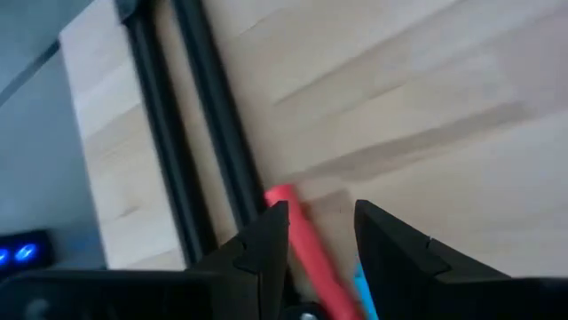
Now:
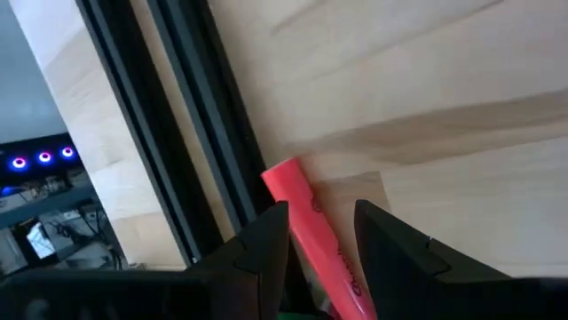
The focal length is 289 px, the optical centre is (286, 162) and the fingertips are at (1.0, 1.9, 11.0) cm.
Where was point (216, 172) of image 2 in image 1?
[232, 201]
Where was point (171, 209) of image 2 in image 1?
[188, 240]
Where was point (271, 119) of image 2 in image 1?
[271, 160]
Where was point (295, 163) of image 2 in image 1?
[290, 187]
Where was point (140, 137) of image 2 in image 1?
[171, 180]
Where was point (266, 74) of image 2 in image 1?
[269, 129]
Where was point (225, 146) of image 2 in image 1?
[241, 178]
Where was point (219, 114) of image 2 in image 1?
[236, 155]
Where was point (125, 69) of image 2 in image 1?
[168, 132]
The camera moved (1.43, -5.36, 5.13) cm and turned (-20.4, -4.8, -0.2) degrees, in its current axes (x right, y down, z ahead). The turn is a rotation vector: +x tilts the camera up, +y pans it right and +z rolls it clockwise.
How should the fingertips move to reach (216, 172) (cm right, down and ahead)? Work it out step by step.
Match in image 1: (232, 201)
Lens distortion: small
With the camera's turn undone = (232, 201) rotated by (20.4, 4.8, 0.2) degrees = (256, 97)
Shift in y = 97 - 172 = -75 px
Pixels from centre = 97 - 162 = -65 px
Depth = (focal length * move down - pixels from centre * move ahead) / shift = (289 * (-5.36) - (-65) * 5.13) / (-75) = (-1549.04 - (-333.45)) / (-75) = -1215.59 / (-75) = 16.2 cm
Right of the camera = (x - centre x) * depth / focal length = (216 - 286) * 16.2 / 289 = -3.9 cm
Down from the camera = (y - centre y) * depth / focal length = (172 - 162) * 16.2 / 289 = 0.6 cm
From the fingertips = (right, down, depth) - fingertips = (-3.9, 0.6, 16.2) - (1.0, 1.9, 11.0) = (-4.9, -1.3, 5.2) cm
Would closing now pinch that exact spot? no
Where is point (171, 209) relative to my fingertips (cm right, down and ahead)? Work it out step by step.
Match in image 1: (188, 240)
Lens distortion: small
With the camera's turn undone = (188, 240) rotated by (20.4, 4.8, 0.2) degrees = (217, 134)
Shift in y = 134 - 209 = -75 px
Pixels from centre = 134 - 162 = -28 px
Depth = (focal length * move down - pixels from centre * move ahead) / shift = (289 * (-5.36) - (-28) * 5.13) / (-75) = (-1549.04 - (-143.64)) / (-75) = -1405.4 / (-75) = 18.7 cm
Right of the camera = (x - centre x) * depth / focal length = (171 - 286) * 18.7 / 289 = -7.4 cm
Down from the camera = (y - centre y) * depth / focal length = (209 - 162) * 18.7 / 289 = 3.0 cm
From the fingertips = (right, down, depth) - fingertips = (-7.4, 3.0, 18.7) - (1.0, 1.9, 11.0) = (-8.4, 1.1, 7.7) cm
Would closing now pinch that exact spot? no
